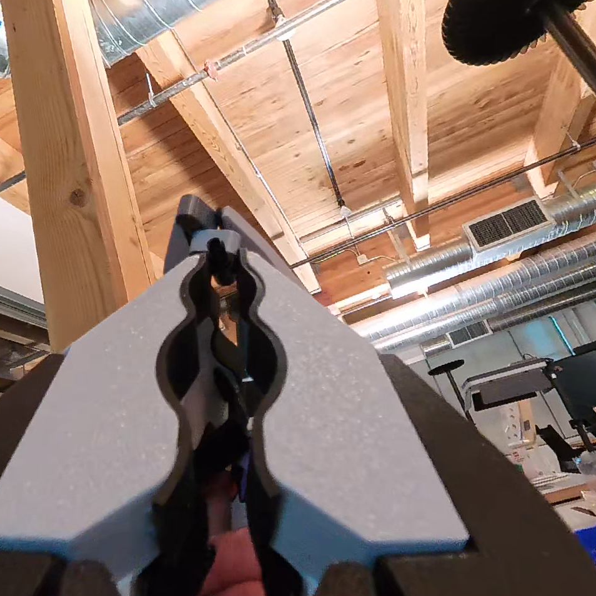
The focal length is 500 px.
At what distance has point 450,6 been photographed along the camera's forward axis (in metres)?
1.237

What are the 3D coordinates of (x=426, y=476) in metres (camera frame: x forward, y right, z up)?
(0.075, 0.017, -0.026)

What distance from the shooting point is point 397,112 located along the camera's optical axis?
3854 mm

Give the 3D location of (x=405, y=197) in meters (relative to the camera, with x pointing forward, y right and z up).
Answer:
(5.055, 0.959, 0.960)

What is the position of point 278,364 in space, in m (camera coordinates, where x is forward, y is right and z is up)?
(0.094, -0.005, -0.012)

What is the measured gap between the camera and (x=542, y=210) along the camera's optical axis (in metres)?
4.991

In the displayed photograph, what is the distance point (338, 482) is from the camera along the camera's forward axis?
2.84 inches

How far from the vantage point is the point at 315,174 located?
443.5 cm

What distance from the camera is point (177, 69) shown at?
249.7 centimetres

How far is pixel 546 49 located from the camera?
13.127ft

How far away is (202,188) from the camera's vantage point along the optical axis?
4.041 meters

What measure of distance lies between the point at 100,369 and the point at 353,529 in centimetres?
4.9

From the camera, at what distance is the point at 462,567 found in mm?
64
